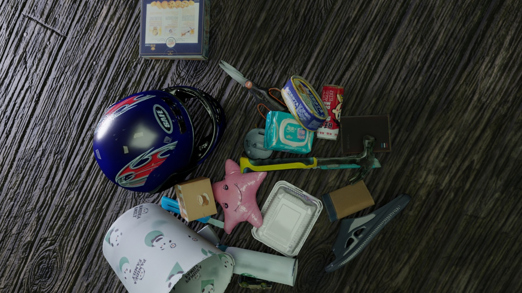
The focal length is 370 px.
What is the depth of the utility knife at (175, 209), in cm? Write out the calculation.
Edge pixels: (161, 201), (223, 226)
Physical span parallel to the image plane: about 18.3 cm
Apparent span = sqrt((223 - 161)^2 + (226 - 201)^2) = 67 px
Distance from the camera = focal length * physical span / apparent span = 370 * 18.3 / 67 = 101.1 cm
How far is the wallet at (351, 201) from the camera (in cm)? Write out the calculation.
Edge pixels: (325, 209), (369, 191)
Physical span parallel to the image plane: about 11.4 cm
Apparent span = sqrt((369 - 325)^2 + (209 - 191)^2) = 48 px
Distance from the camera = focal length * physical span / apparent span = 370 * 11.4 / 48 = 87.9 cm
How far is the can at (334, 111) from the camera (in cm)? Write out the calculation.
Edge pixels: (334, 85), (327, 139)
Physical span parallel to the image plane: about 13.6 cm
Apparent span = sqrt((334 - 327)^2 + (139 - 85)^2) = 54 px
Distance from the camera = focal length * physical span / apparent span = 370 * 13.6 / 54 = 93.2 cm
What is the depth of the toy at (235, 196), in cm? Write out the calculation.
Edge pixels: (228, 159), (229, 234)
Physical span parallel to the image plane: about 19.4 cm
Apparent span = sqrt((229 - 228)^2 + (234 - 159)^2) = 75 px
Distance from the camera = focal length * physical span / apparent span = 370 * 19.4 / 75 = 95.7 cm
